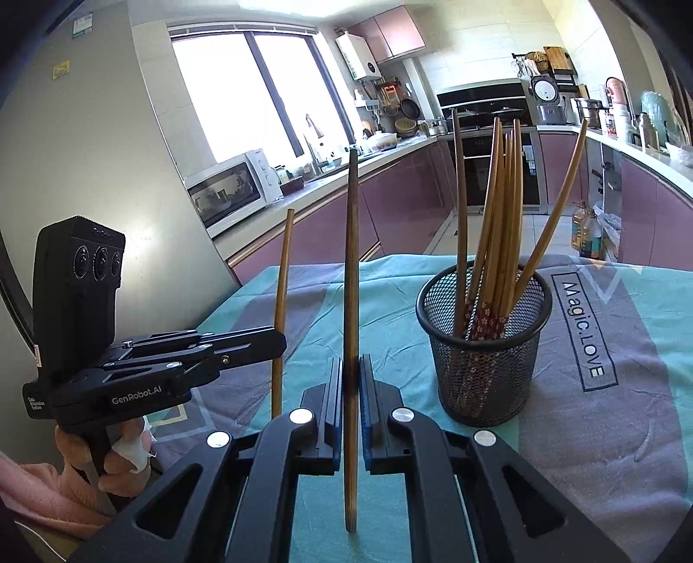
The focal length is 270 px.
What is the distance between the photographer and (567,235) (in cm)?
148.2

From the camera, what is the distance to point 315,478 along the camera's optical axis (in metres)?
0.18

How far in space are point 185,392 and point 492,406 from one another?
0.19 metres

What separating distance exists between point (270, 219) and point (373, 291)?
586 millimetres

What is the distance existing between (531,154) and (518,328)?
235.0 cm

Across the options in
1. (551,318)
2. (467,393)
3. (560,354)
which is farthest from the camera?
(551,318)

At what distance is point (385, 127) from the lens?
230.4 centimetres

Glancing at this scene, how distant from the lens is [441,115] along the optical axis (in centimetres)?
220.4

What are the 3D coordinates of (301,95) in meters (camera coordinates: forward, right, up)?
(1.707, -0.394, 1.707)

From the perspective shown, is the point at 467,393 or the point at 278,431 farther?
the point at 467,393

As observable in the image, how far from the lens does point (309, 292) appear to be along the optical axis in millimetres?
418

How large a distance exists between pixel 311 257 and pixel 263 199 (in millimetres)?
320

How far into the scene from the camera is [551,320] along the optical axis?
0.710ft

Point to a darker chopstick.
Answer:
(351, 269)

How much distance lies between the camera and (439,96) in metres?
2.04

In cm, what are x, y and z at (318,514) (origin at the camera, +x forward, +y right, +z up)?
(15.2, -2.3, -16.1)

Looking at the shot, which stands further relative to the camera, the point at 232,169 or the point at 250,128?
the point at 250,128

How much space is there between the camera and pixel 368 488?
161 millimetres

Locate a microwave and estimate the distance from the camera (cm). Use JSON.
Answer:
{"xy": [229, 190], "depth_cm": 87.2}
